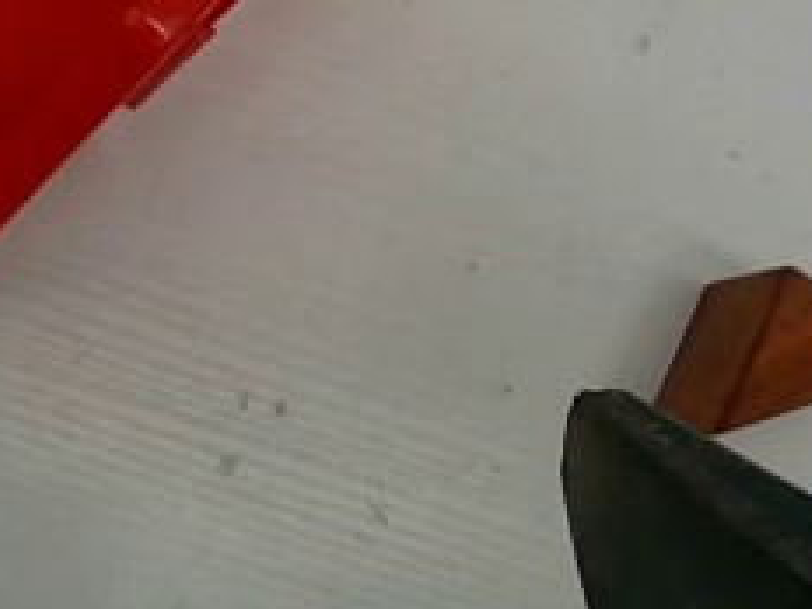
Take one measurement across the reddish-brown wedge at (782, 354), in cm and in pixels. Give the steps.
Real size ≈ 3.0 cm
Edge pixels: (756, 275), (801, 408)
Size in pixels = √((801 - 756)² + (408 - 275)²) = 140 px
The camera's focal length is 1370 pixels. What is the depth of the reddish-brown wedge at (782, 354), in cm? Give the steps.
Distance = focal length · real size / size in pixels = 1370 · 3.0 / 140 = 29.4 cm
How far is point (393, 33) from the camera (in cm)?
30.4
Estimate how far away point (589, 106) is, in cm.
31.5
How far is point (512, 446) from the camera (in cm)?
29.7
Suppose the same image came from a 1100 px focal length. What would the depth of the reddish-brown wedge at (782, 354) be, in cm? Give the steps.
Distance = focal length · real size / size in pixels = 1100 · 3.0 / 140 = 23.6 cm
